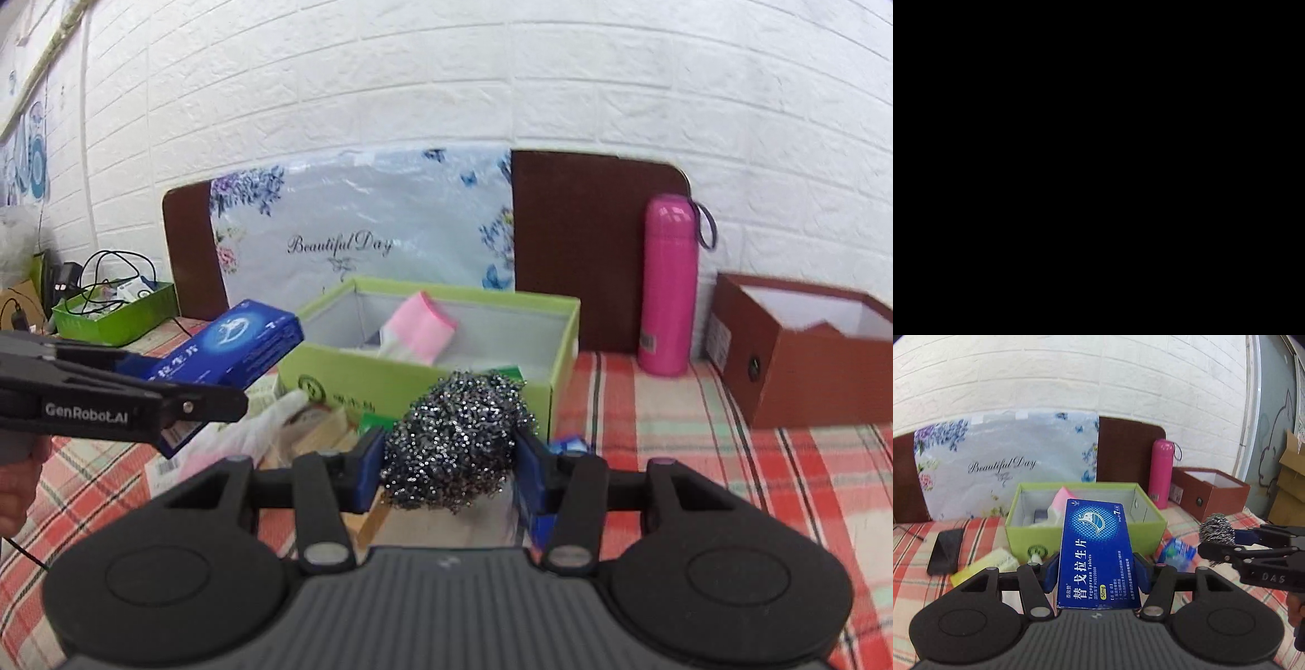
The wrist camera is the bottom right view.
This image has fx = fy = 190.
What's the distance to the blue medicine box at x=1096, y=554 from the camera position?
around 13.0 centimetres
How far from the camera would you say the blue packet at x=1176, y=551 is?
around 31.2 centimetres
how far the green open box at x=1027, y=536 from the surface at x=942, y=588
around 19.3 centimetres
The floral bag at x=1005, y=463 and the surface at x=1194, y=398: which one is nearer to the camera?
the floral bag at x=1005, y=463
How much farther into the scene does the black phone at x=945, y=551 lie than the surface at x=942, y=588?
around 6.8 centimetres
